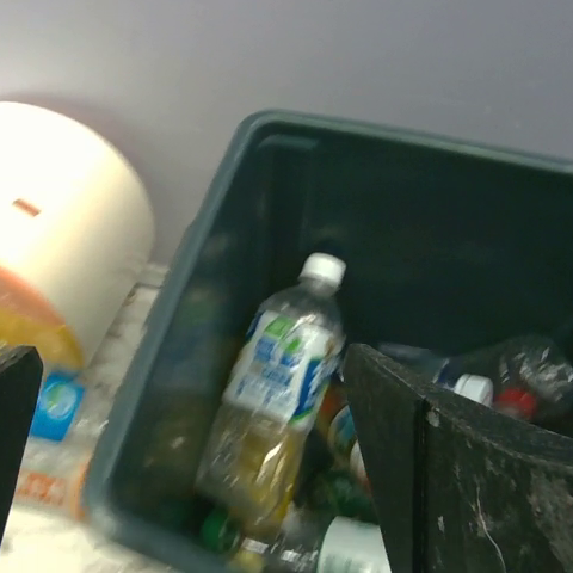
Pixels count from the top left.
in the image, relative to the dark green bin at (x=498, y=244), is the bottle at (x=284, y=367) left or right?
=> left
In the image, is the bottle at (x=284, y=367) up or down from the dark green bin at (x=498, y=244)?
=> down
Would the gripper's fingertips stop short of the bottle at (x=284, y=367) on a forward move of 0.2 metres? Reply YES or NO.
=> NO
